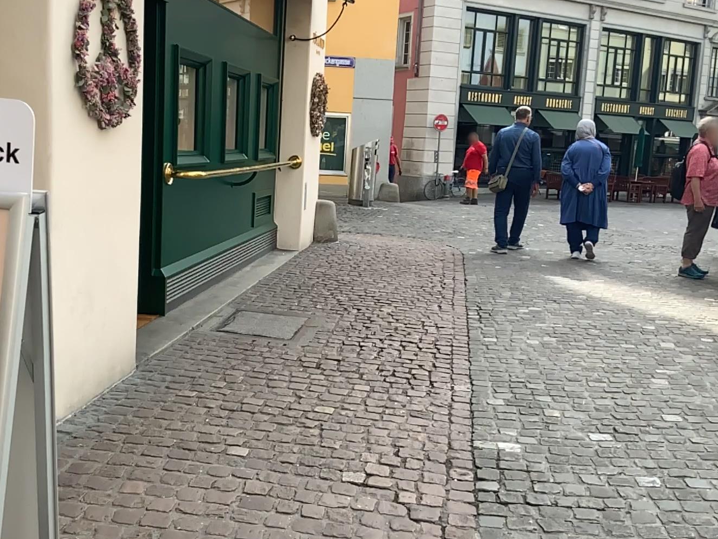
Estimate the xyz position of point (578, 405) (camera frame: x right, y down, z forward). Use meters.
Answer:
(1.10, 0.68, 4.44)

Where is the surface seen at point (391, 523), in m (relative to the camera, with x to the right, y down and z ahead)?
(0.11, 0.88, 3.04)

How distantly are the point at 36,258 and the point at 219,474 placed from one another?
1790mm

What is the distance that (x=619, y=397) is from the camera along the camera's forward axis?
4593 millimetres

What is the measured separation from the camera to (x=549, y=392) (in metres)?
4.64

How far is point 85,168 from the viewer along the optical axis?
3663mm

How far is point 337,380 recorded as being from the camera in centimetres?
465

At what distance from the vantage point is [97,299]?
3.88 meters

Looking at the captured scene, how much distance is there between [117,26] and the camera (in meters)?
3.81

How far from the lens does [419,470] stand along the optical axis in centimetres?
353

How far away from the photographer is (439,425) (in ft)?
13.3

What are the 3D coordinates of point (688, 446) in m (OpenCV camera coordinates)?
(1.43, 0.77, 3.88)

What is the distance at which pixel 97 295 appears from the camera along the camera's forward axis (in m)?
3.87

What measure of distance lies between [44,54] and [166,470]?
1.67m
